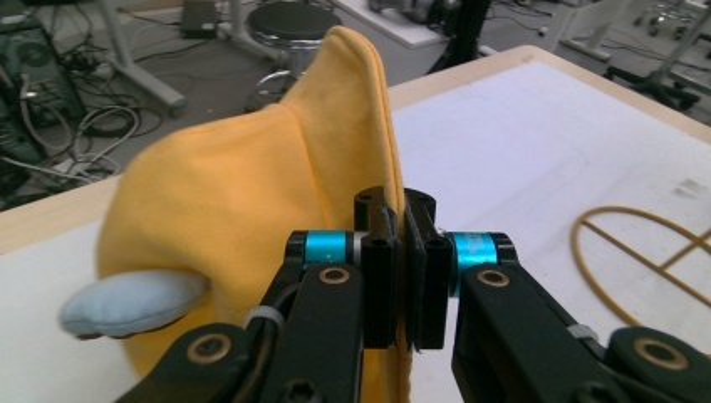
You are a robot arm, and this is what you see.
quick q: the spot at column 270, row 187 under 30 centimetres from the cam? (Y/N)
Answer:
Y.
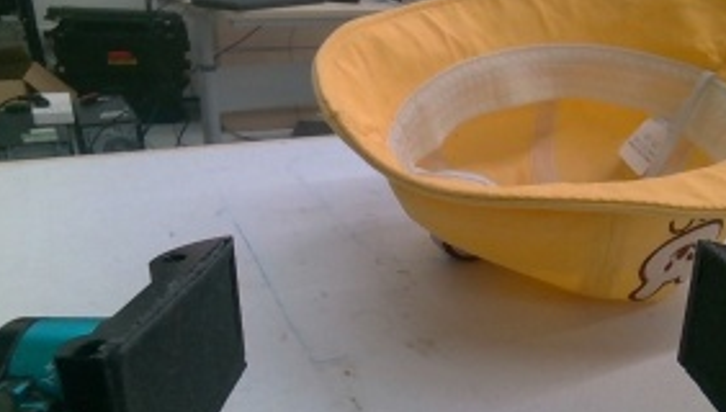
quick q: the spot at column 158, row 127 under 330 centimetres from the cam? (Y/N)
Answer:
Y.
